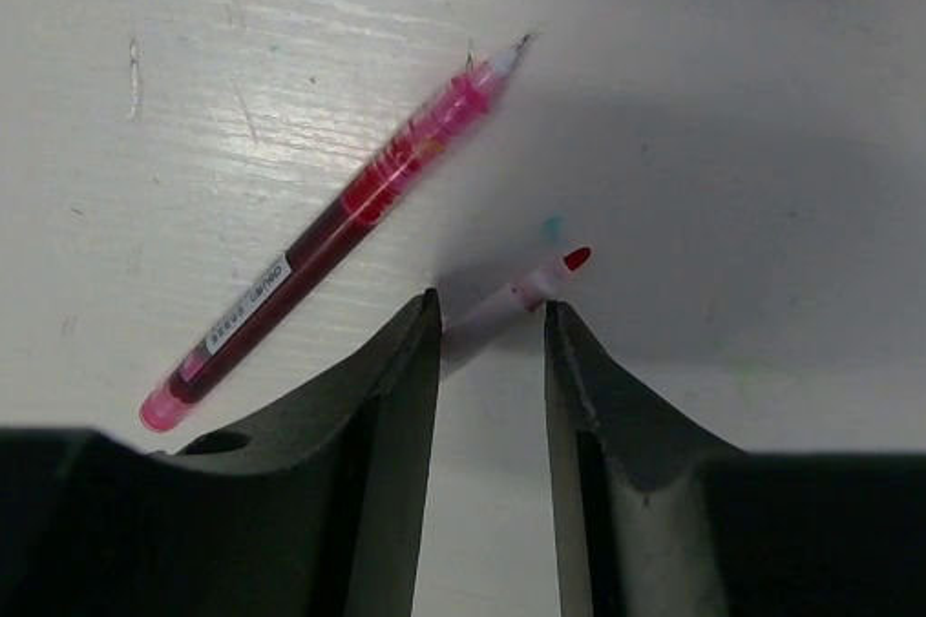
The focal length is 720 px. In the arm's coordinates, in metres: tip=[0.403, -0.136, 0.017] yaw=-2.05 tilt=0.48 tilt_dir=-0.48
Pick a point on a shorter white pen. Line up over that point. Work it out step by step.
Shorter white pen: at (470, 334)
Going straight down, the gripper lands at: (494, 300)
Gap right in the picture ≈ -0.006 m
Gap up in the picture ≈ -0.009 m
Picture right, in the arm's axes = (cos(yaw), sin(yaw)) = (cos(-2.05), sin(-2.05)) = (-0.461, -0.887)
Picture up, in the arm's axes = (-sin(yaw), cos(yaw)) = (0.887, -0.461)
Move = gap right × picture right + gap up × picture up = -0.006 × (-0.461, -0.887) + (-0.009) × (0.887, -0.461) = (-0.005, 0.009) m
Target = tip + move = (0.403, -0.136) + (-0.005, 0.009) = (0.398, -0.127) m
Distance to move = √((-0.005)² + 0.009²) = 0.010 m
Lined up already (within 0.02 m)? 0.010 < 0.02, so yes
